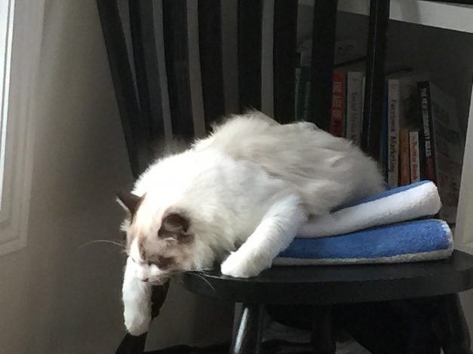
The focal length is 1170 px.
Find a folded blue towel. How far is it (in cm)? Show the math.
Pixel: (374, 245)
Opposite edges: (274, 260), (451, 237)
Size in the image = √((451 − 274)² + (260 − 237)²) = 178 px
True size ≈ 25.3 cm
Depth = focal length × true size ÷ size in the image = 1170 × 25.3 ÷ 178 = 166.3 cm
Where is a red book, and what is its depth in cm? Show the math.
Pixel: (338, 106)
Opposite edges: (336, 135), (339, 72)
Size in the image = √((339 − 336)² + (135 − 72)²) = 63 px
True size ≈ 11.7 cm
Depth = focal length × true size ÷ size in the image = 1170 × 11.7 ÷ 63 = 217.3 cm
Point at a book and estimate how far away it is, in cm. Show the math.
Pixel: (443, 146)
Opposite edges: (434, 84), (452, 223)
Size in the image = √((452 − 434)² + (223 − 84)²) = 140 px
True size ≈ 25.9 cm
Depth = focal length × true size ÷ size in the image = 1170 × 25.9 ÷ 140 = 216.4 cm
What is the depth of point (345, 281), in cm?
158.5
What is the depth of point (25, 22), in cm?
181.6
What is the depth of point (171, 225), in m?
1.621
